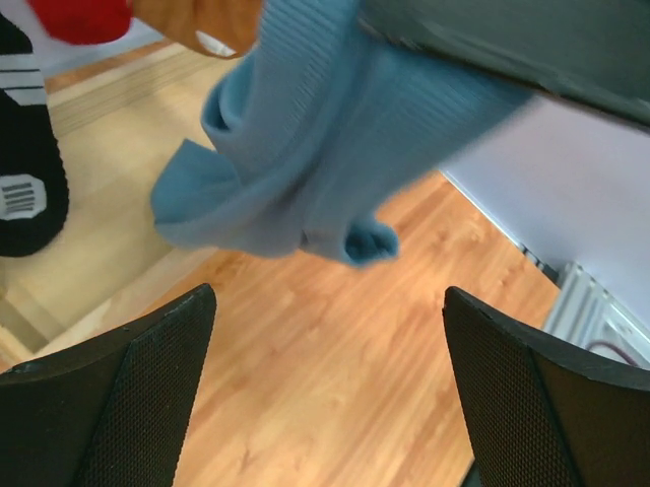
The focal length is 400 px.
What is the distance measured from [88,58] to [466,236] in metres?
0.598

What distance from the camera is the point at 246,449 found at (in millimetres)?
395

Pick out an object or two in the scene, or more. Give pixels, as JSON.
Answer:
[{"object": "dangling blue sock", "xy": [305, 152]}]

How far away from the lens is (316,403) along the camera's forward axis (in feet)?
1.438

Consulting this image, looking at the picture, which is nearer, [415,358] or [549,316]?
[415,358]

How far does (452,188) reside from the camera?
663 millimetres

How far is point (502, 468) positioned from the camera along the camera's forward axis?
0.100 meters

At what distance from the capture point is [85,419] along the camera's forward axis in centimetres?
7.2

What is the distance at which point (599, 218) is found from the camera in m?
0.615

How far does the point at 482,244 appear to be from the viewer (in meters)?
0.633

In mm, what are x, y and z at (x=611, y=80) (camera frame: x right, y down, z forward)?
(53, -32, 75)

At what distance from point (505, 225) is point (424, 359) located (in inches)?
13.59

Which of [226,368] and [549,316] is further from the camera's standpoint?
[549,316]

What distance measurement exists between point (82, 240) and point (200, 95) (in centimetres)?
26.0

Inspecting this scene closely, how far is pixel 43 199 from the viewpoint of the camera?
1.231 feet

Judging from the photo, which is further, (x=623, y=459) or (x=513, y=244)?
(x=513, y=244)

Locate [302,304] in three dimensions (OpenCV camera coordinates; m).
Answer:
(-0.036, 0.071, 0.483)
